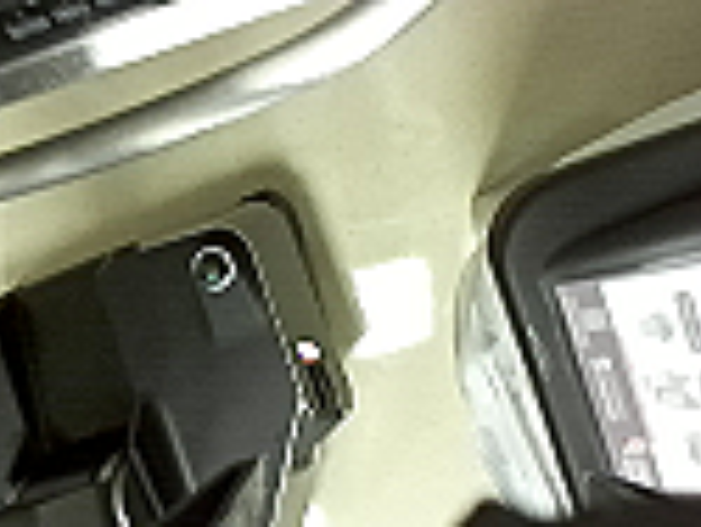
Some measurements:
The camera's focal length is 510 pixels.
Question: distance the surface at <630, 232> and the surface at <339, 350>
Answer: 0.726 m.

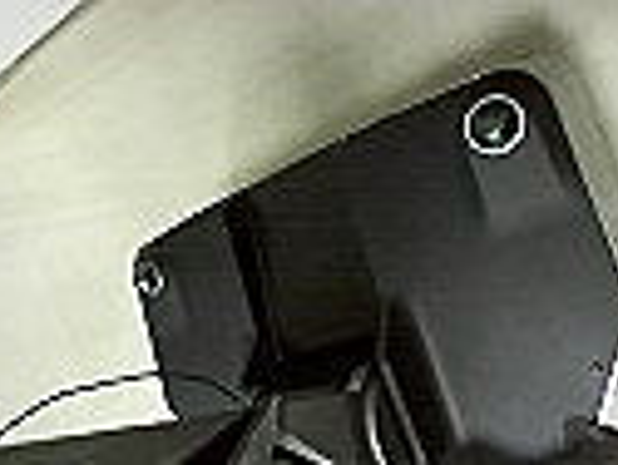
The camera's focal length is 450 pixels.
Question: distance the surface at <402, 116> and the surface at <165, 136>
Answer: 0.721 m.

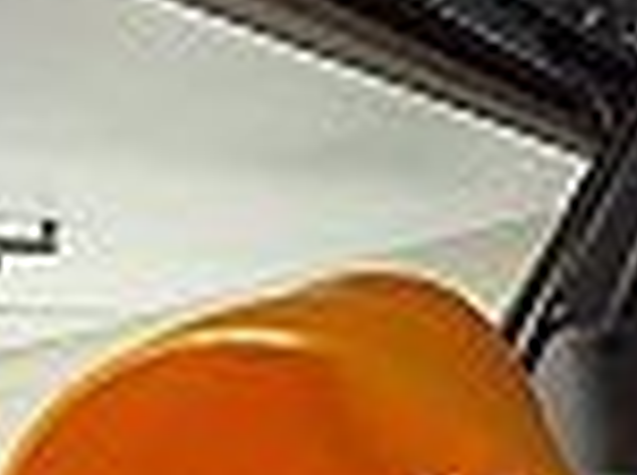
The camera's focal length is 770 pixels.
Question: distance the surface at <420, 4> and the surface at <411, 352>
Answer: 0.418 m.

